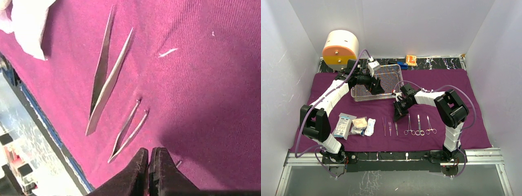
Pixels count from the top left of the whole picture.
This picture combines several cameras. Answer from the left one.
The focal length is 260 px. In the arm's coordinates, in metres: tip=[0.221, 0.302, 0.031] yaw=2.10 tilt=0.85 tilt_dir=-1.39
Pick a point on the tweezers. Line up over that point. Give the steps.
Tweezers: pixel (92, 118)
Spot straight below the gripper: (168, 141)
Error right in the picture ≈ -0.079 m
Error up in the picture ≈ -0.021 m (measured parallel to the ground, though from here the point appears above the landing spot)
Picture right, in the arm's axes = (cos(yaw), sin(yaw)) = (cos(2.10), sin(2.10)) = (-0.505, 0.863)
Picture up, in the arm's axes = (-sin(yaw), cos(yaw)) = (-0.863, -0.505)
Move = error right × picture right + error up × picture up = -0.079 × (-0.505, 0.863) + (-0.021) × (-0.863, -0.505) = (0.058, -0.058) m
Target = tip + move = (0.221, 0.302) + (0.058, -0.058) = (0.279, 0.244) m
Length of the move = √(0.058² + (-0.058)²) = 0.082 m
Lined up to begin with (within 0.02 m)? 0.082 ≥ 0.02, so no
